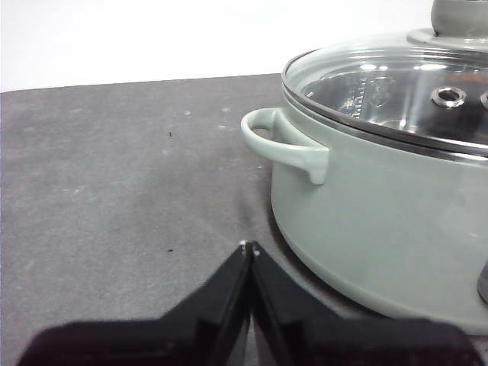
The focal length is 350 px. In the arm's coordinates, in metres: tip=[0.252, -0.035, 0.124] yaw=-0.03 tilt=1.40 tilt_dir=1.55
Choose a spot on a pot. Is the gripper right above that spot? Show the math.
Pot: pixel (375, 144)
Going straight down, the gripper lands: below the image
Error right in the image ≈ 0.063 m
Error up in the image ≈ 0.060 m
Image right, in the arm's axes = (cos(yaw), sin(yaw)) = (cos(-0.03), sin(-0.03)) = (1.000, -0.030)
Image up, in the arm's axes = (-sin(yaw), cos(yaw)) = (0.030, 1.000)
Move = error right · image right + error up · image up = 0.063 · (1.000, -0.030) + 0.060 · (0.030, 1.000) = (0.065, 0.058) m
Target = tip + move = (0.252, -0.035) + (0.065, 0.058) = (0.317, 0.023) m
Length of the move = √(0.065² + 0.058²) = 0.087 m
Lined up (within 0.02 m)? 0.087 ≥ 0.02, so no
